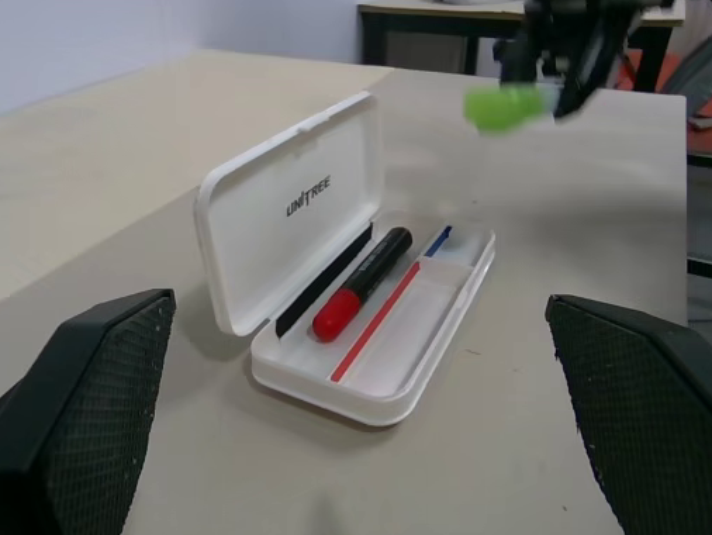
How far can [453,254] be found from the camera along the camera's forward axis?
1.309 feet

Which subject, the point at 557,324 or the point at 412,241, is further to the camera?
the point at 412,241

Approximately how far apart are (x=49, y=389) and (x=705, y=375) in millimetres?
79

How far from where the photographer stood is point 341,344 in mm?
307

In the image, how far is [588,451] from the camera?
9.1 cm

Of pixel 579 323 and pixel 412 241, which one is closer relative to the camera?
pixel 579 323

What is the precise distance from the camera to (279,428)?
260 millimetres

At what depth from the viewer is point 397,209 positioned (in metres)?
0.464

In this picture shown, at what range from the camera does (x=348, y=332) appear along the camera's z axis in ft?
1.038

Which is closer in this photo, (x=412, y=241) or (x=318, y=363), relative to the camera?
(x=318, y=363)

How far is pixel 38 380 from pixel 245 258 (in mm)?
215

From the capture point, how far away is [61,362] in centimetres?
6.7

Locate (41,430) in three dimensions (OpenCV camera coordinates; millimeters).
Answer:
(-34, 18, 58)

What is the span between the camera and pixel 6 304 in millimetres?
349

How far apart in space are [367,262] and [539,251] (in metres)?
0.132

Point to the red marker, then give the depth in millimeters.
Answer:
[359,283], 338 millimeters

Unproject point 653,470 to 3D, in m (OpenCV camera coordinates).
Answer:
(0.039, 0.027, 0.074)

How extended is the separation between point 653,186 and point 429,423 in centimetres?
35.4
